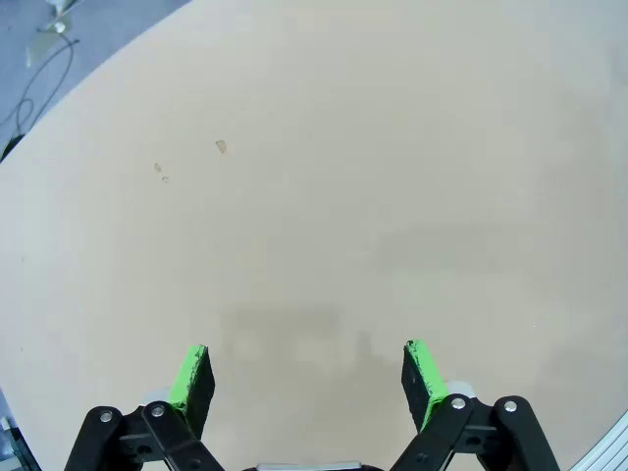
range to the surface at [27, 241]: 27.9cm
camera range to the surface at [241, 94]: 27.9cm
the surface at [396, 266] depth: 25.3cm
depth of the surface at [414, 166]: 26.1cm
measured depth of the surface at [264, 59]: 28.2cm
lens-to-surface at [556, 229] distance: 24.7cm
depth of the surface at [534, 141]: 25.6cm
